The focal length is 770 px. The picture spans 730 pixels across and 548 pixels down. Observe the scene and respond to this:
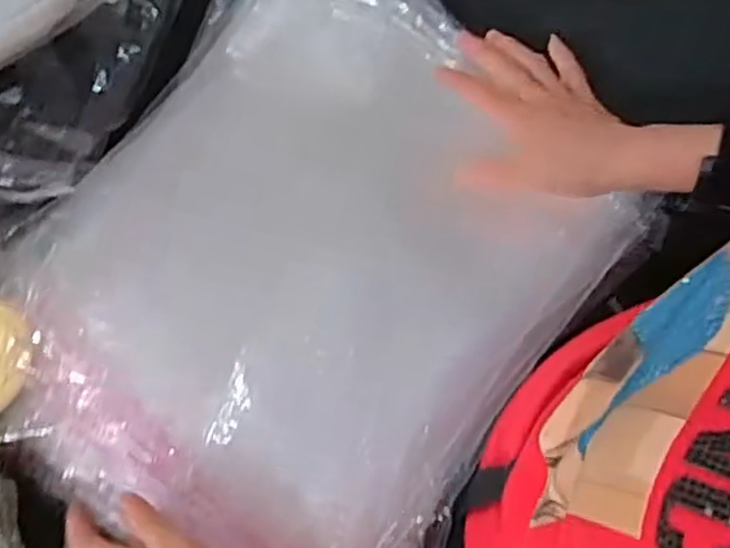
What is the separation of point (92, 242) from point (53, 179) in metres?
0.054

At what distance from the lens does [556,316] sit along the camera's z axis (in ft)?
1.804

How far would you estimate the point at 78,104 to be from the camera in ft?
1.944

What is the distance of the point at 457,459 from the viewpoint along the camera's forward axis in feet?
1.753

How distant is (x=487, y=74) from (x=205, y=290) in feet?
0.843

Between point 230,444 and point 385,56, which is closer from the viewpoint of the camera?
point 230,444

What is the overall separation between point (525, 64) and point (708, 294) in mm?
317

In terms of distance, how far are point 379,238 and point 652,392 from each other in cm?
35.5

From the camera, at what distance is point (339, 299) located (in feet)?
1.920

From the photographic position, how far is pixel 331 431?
1.784 ft

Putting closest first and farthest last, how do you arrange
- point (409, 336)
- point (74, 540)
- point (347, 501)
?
point (74, 540), point (347, 501), point (409, 336)

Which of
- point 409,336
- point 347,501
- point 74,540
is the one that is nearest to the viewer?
point 74,540

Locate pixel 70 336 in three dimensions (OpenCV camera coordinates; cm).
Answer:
(-21.0, 4.5, 55.3)

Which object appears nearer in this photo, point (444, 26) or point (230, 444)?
point (230, 444)

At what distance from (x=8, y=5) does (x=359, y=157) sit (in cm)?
25.9

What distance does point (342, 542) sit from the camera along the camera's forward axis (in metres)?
0.511

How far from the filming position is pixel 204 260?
0.581 metres

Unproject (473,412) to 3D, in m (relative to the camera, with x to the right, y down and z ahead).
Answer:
(0.077, 0.098, 0.548)

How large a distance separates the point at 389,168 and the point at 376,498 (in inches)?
9.37

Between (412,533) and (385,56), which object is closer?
(412,533)

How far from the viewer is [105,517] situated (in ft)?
1.844

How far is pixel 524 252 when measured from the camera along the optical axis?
575 millimetres

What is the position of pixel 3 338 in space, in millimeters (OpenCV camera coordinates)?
(-255, 45, 546)
